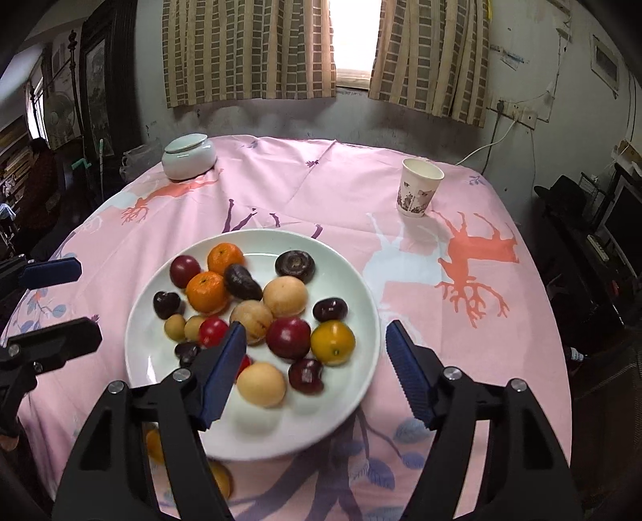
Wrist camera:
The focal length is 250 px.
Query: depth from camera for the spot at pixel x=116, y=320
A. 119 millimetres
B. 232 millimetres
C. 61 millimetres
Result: B
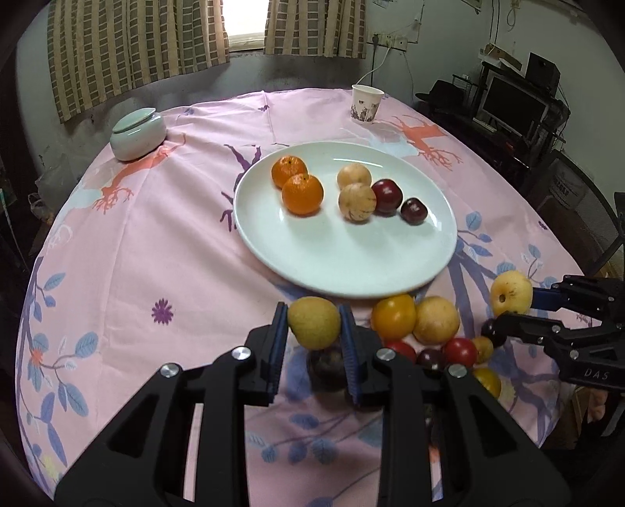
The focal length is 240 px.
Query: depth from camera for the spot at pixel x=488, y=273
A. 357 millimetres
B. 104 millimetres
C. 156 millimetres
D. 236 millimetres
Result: D
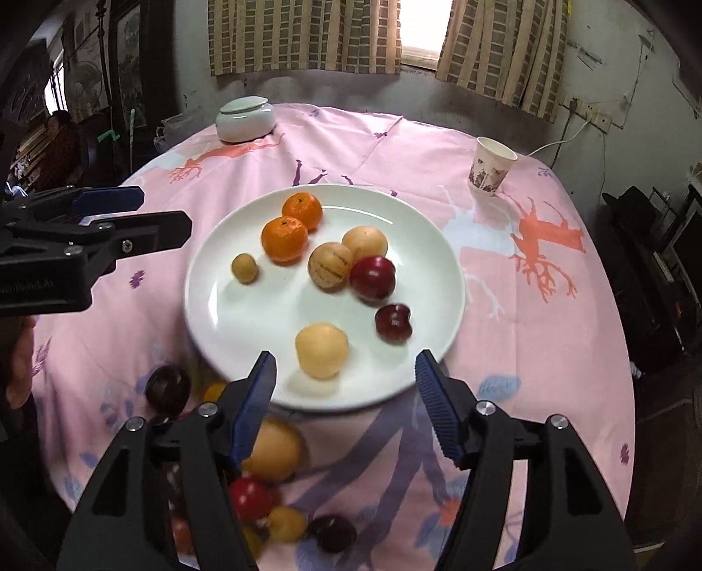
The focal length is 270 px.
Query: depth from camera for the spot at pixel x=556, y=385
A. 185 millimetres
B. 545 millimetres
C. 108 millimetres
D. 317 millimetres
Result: A
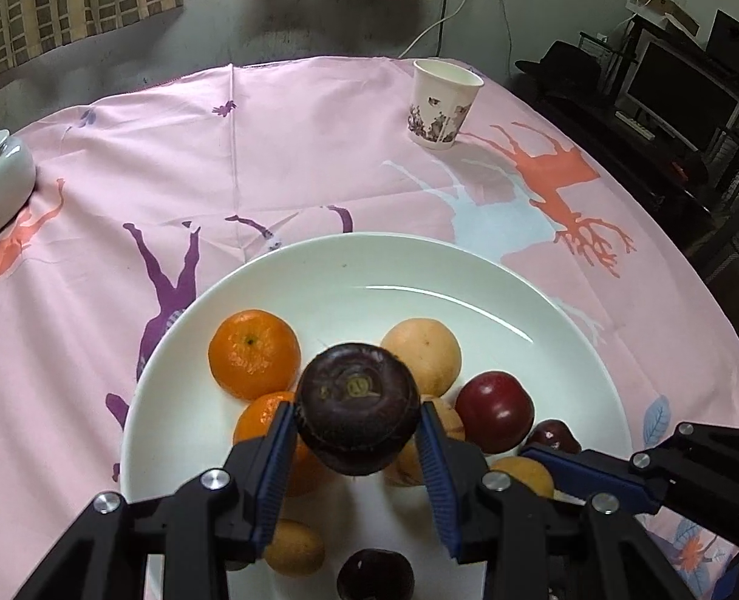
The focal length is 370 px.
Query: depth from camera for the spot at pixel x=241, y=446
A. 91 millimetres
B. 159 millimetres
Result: A
